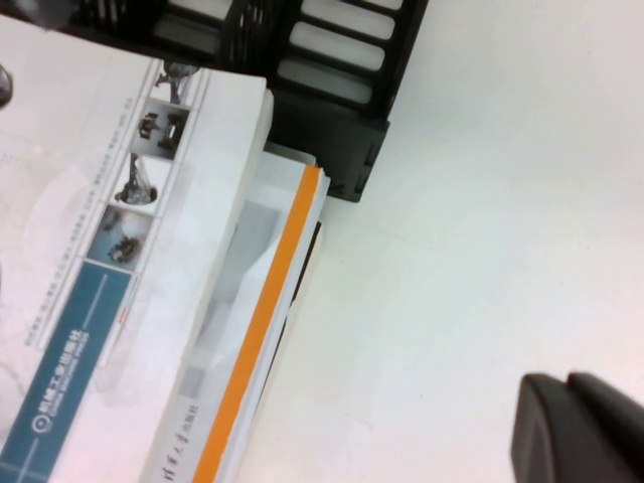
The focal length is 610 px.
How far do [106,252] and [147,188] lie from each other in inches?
1.27

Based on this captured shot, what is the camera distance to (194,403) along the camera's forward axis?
0.850ft

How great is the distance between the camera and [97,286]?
25.3 centimetres

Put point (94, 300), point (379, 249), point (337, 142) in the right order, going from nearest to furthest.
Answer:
point (94, 300) < point (337, 142) < point (379, 249)

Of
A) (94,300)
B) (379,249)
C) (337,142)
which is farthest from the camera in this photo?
(379,249)

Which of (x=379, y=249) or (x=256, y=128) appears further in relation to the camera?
(x=379, y=249)

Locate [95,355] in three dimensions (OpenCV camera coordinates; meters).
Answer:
(-0.090, 0.040, 0.245)

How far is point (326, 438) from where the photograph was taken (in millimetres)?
330

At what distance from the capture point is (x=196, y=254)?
25.7 centimetres

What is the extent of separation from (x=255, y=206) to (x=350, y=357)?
0.362 feet

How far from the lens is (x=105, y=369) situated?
244mm

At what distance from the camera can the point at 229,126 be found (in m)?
0.267

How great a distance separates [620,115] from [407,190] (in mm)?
153

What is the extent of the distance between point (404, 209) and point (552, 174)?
3.87 inches

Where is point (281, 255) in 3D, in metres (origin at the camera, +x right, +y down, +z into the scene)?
(-0.018, 0.000, 0.279)

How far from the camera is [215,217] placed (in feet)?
0.852

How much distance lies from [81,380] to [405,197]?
213mm

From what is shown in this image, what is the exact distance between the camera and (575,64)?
0.407m

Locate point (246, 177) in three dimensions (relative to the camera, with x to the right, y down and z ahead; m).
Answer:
(-0.033, -0.034, 0.270)

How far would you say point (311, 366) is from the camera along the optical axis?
340 millimetres

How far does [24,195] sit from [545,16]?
0.346 m

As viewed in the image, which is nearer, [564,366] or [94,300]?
[94,300]

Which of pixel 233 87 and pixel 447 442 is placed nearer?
pixel 233 87
